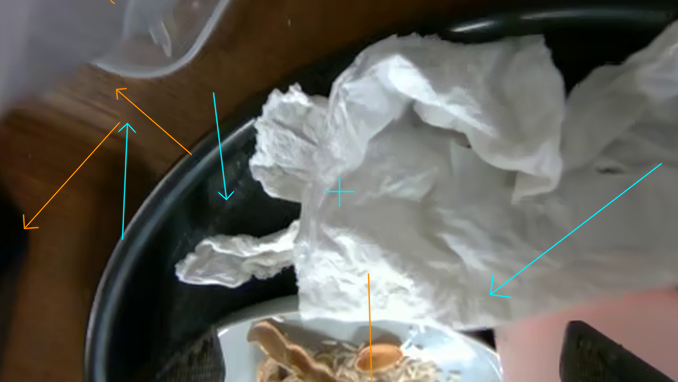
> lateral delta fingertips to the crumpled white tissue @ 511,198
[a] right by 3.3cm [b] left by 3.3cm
[a] right by 3.3cm
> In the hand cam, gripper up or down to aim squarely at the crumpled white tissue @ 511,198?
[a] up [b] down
[a] up
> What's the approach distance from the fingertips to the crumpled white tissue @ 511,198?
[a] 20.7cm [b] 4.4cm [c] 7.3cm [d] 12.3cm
[b] 4.4cm
